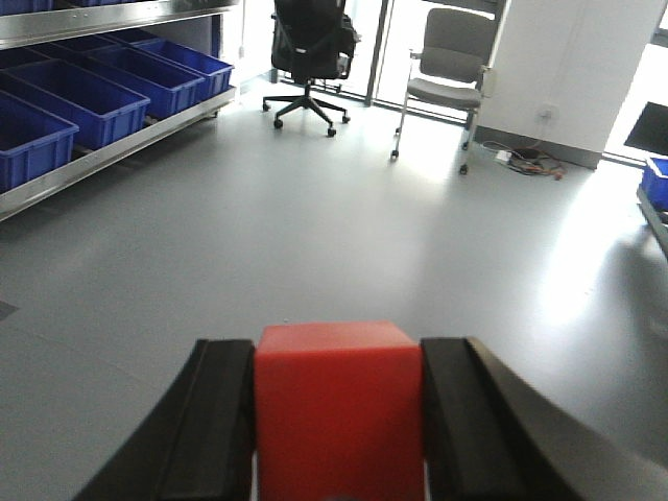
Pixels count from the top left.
Q: the depth at point (173, 174) (feet)?
A: 8.4
Q: the depth at point (576, 57) (feet)?
A: 11.4
Q: the depth at point (296, 75) (feet)?
A: 10.7
Q: the depth at point (152, 48) (feet)?
A: 9.9
Q: the depth at point (86, 184) (feet)?
A: 7.6
Q: the depth at point (216, 283) (feet)?
A: 6.0
Q: Distance from camera to point (374, 67): does it exceed 20 feet?
A: nope
Q: For the log: distance between point (216, 283) and point (296, 75) (feet)?
A: 6.1
